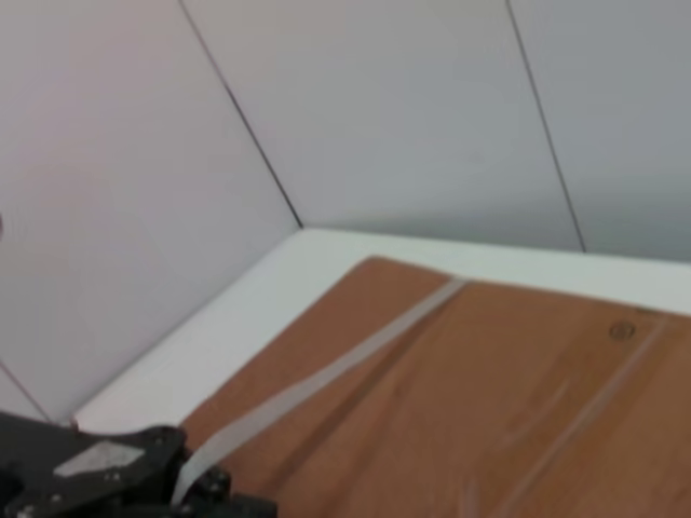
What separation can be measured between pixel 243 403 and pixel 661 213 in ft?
1.300

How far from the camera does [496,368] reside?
1.003 feet

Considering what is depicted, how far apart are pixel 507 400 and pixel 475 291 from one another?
0.089m

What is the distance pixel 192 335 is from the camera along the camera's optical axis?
0.792 metres

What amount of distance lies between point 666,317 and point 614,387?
0.043 m

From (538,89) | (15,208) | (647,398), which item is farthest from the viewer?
(15,208)

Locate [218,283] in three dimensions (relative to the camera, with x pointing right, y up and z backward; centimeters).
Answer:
(-18.2, -3.1, -88.9)

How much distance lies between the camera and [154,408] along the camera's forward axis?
66.9cm

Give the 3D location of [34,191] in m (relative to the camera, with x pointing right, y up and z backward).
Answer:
(-0.356, 0.077, -0.738)

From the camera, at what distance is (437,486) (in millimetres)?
265

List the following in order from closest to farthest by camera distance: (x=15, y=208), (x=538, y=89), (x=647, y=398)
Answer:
1. (x=647, y=398)
2. (x=538, y=89)
3. (x=15, y=208)

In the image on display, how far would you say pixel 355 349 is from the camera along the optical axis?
373mm

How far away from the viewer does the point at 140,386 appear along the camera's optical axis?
0.730 m

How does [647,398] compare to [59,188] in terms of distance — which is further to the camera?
[59,188]

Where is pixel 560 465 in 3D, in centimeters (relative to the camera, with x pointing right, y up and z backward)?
(7.8, -7.7, -24.7)

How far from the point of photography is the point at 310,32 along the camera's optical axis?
0.698 meters

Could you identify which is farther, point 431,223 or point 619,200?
point 431,223

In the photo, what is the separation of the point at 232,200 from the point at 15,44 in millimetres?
307

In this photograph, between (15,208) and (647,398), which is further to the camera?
(15,208)

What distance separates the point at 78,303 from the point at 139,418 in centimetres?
19.0

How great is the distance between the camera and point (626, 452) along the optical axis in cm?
23.8

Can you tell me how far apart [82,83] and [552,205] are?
20.97 inches

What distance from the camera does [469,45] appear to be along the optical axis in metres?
0.591
